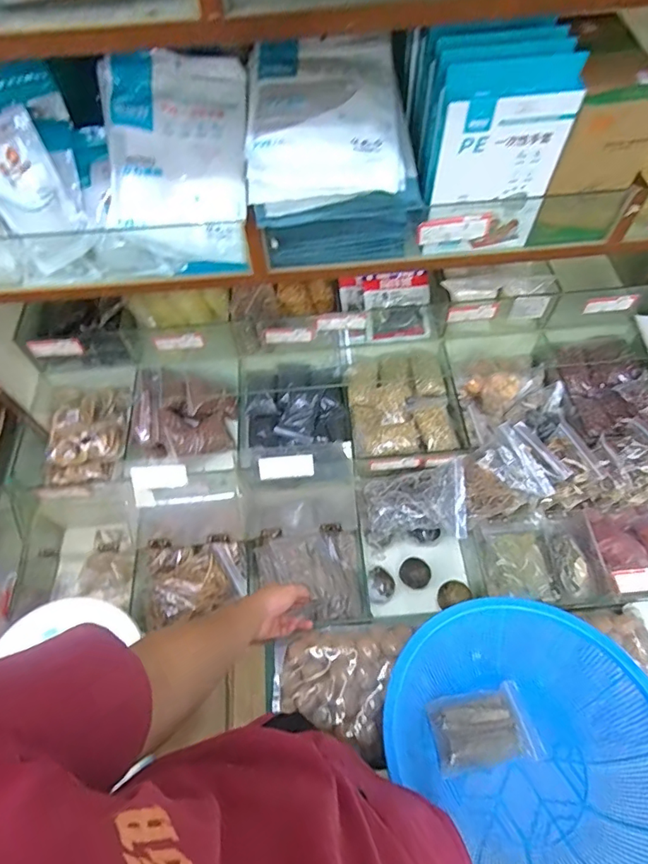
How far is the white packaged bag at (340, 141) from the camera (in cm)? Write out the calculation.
Endpoints: (290, 40), (290, 225)
Real span ≈ 22.1 cm
Span in pixels = 225 − 40 = 185 px
Focal length ≈ 480 px
Depth = focal length × real span ÷ span in pixels = 480 × 22.1 ÷ 185 = 57.3 cm
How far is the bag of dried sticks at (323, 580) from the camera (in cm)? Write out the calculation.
Endpoints: (257, 578), (360, 578)
Real span ≈ 18.3 cm
Span in pixels = 360 − 257 = 103 px
Depth = focal length × real span ÷ span in pixels = 480 × 18.3 ÷ 103 = 85.3 cm
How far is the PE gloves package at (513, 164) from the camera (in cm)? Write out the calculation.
Endpoints: (502, 60), (502, 249)
Real span ≈ 21.8 cm
Span in pixels = 249 − 60 = 189 px
Depth = focal length × real span ÷ span in pixels = 480 × 21.8 ÷ 189 = 55.4 cm
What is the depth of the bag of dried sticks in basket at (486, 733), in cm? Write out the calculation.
Endpoints: (438, 760), (538, 735)
Real span ≈ 14.3 cm
Span in pixels = √((538 − 438)² + (760 − 735)²) = 103 px
Depth = focal length × real span ÷ span in pixels = 480 × 14.3 ÷ 103 = 66.6 cm
